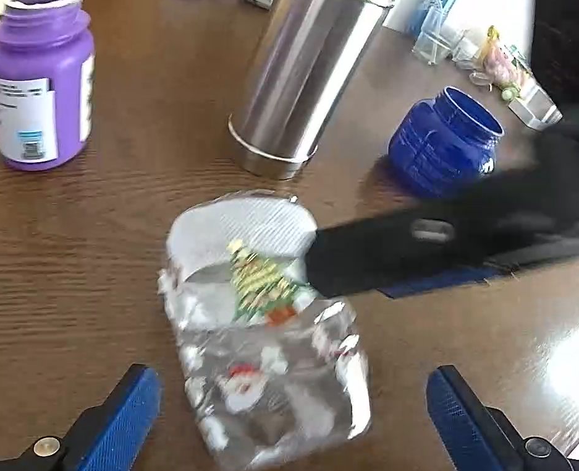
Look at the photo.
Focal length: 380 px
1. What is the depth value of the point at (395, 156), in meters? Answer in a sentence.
Relative to the camera, the point at (395, 156) sits at a depth of 0.300 meters.
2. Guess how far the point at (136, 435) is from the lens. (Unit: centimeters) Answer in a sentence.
Measured from the camera, the point at (136, 435) is 9.0 centimeters away.
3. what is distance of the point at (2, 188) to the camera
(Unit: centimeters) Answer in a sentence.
From the lens, the point at (2, 188) is about 17.4 centimeters away.
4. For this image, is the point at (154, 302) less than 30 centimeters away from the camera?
Yes.
